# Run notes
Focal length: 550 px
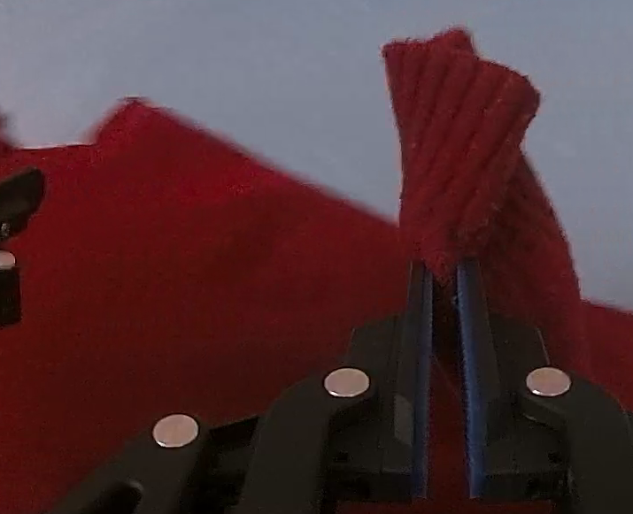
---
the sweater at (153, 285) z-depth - 24.5 centimetres
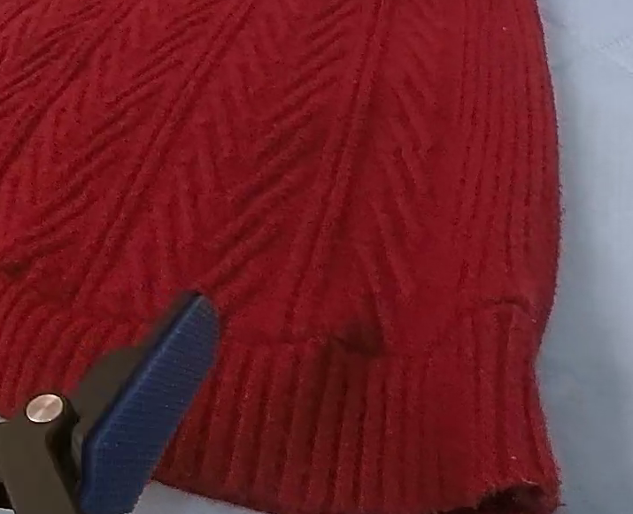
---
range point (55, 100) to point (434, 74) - 18.7 centimetres
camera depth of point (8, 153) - 22.3 centimetres
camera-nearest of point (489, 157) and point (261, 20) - point (489, 157)
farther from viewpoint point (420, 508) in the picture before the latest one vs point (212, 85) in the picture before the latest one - point (212, 85) in the picture before the latest one
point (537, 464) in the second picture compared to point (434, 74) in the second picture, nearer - point (537, 464) in the second picture
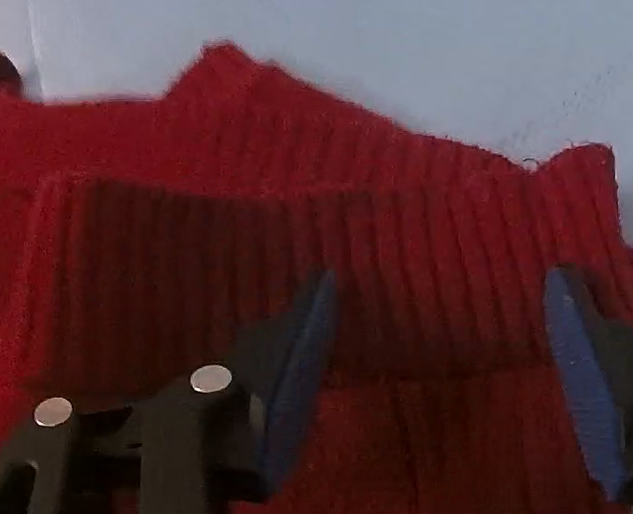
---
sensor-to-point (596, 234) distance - 11.4 centimetres
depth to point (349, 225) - 12.8 centimetres
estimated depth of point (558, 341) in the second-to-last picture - 18.2 centimetres
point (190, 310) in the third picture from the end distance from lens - 23.8 centimetres
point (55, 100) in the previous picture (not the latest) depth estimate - 24.2 centimetres
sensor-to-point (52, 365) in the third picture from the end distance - 22.2 centimetres
